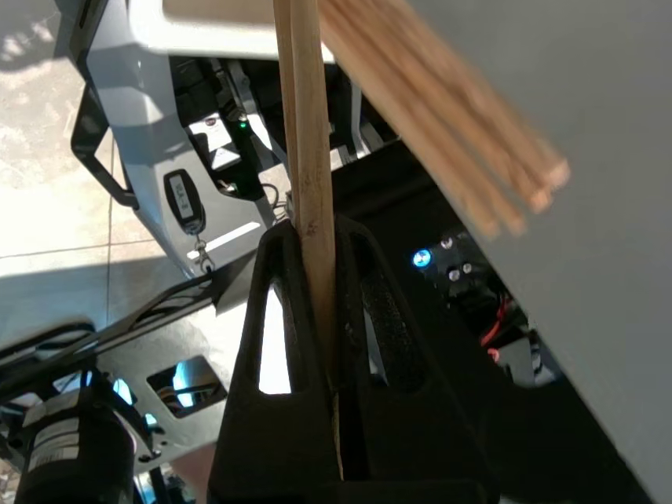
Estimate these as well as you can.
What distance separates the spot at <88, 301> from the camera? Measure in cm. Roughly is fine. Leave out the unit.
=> 110
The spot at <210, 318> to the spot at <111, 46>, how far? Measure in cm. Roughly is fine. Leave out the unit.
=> 29
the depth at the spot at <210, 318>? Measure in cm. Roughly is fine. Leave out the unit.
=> 39
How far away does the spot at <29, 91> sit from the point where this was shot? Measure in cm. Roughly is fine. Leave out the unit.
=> 68
